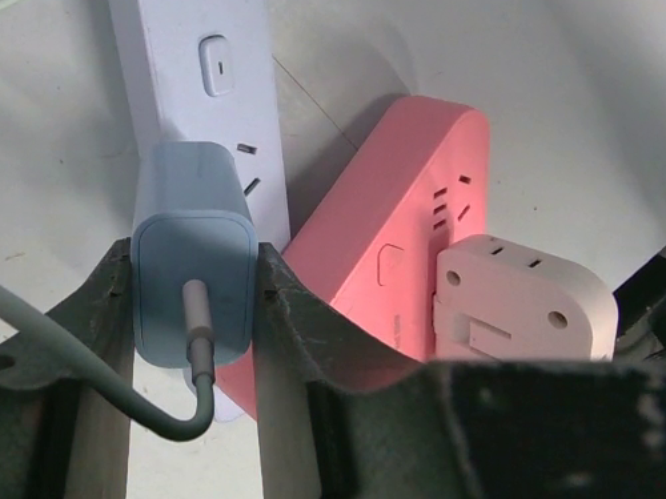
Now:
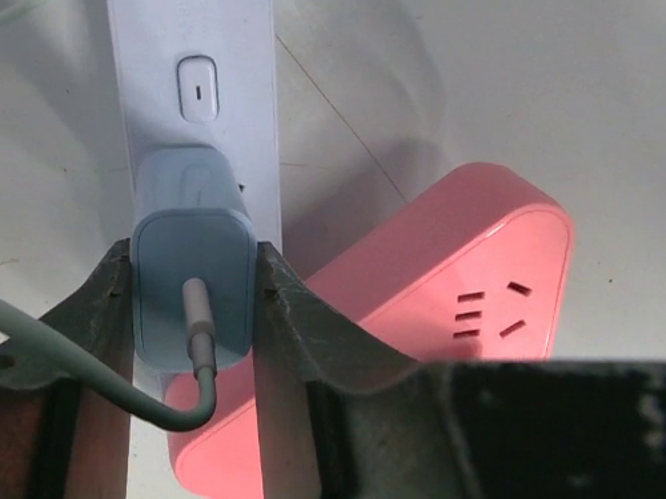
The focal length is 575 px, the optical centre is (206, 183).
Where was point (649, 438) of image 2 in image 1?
on the gripper
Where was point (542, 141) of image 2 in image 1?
[468, 93]
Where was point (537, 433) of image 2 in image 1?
on the gripper
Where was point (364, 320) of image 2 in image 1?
[350, 254]
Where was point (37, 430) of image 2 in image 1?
on the gripper
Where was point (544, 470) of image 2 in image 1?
on the gripper
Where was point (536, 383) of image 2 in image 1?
on the gripper
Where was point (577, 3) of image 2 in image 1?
out of view
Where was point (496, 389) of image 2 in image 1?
on the gripper
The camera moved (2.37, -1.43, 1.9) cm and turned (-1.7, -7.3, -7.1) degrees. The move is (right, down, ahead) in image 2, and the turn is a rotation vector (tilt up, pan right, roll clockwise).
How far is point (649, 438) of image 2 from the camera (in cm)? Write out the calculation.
In image 1: it moves with the camera, so can't triangulate
Estimated depth ≈ 3.1 cm
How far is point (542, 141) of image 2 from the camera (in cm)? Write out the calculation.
In image 1: (468, 93)
Lens distortion: small
Corrected for the turn = (468, 93) rotated by (1.7, 7.3, 7.1) degrees = (575, 109)
Disparity in x = 575 - 542 = 33 px
Pixels from centre = 575 - 206 = 369 px
Depth = (focal length × move right - pixels from centre × move ahead) / disparity = (575 × 2.37 - 369 × 1.9) / 33 = (1362.75 - 701.1) / 33 = 661.65 / 33 = 20.1 cm
